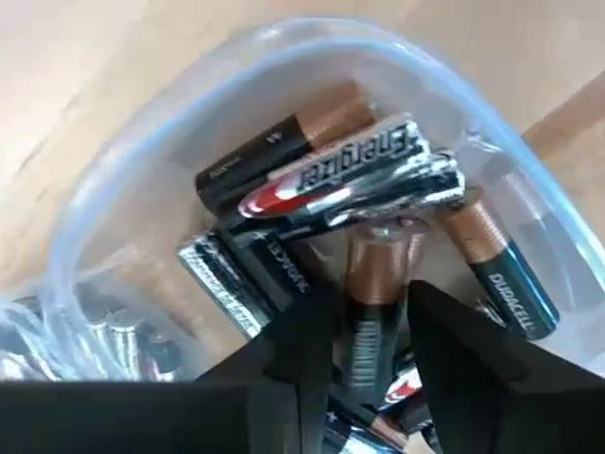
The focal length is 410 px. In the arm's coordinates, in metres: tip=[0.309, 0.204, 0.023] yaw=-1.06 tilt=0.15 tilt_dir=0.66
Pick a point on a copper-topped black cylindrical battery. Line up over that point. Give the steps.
Copper-topped black cylindrical battery: at (487, 246)
Where the gripper would land: (374, 301)
Gap right in the picture ≈ 0.028 m
Gap up in the picture ≈ 0.015 m
Picture right, in the arm's axes = (cos(yaw), sin(yaw)) = (cos(-1.06), sin(-1.06)) = (0.489, -0.872)
Picture up, in the arm's axes = (-sin(yaw), cos(yaw)) = (0.872, 0.489)
Move = gap right · picture right + gap up · picture up = 0.028 · (0.489, -0.872) + 0.015 · (0.872, 0.489) = (0.027, -0.017) m
New position = tip + move = (0.309, 0.204) + (0.027, -0.017) = (0.336, 0.187) m
Distance to move = √(0.027² + (-0.017)²) = 0.032 m
Already lined up (within 0.02 m)? 0.032 ≥ 0.02, so no
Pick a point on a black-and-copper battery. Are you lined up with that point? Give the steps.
Black-and-copper battery: at (377, 275)
Where the gripper would land: (374, 301)
Gap right in the picture ≈ 0.000 m
Gap up in the picture ≈ 0.009 m
Picture right, in the arm's axes = (cos(yaw), sin(yaw)) = (cos(-1.06), sin(-1.06)) = (0.489, -0.872)
Picture up, in the arm's axes = (-sin(yaw), cos(yaw)) = (0.872, 0.489)
Move = gap right · picture right + gap up · picture up = 0.000 · (0.489, -0.872) + 0.009 · (0.872, 0.489) = (0.008, 0.004) m
New position = tip + move = (0.309, 0.204) + (0.008, 0.004) = (0.317, 0.208) m
Distance to move = √(0.008² + 0.004²) = 0.009 m
Lined up (within 0.02 m)? 0.009 < 0.02, so yes
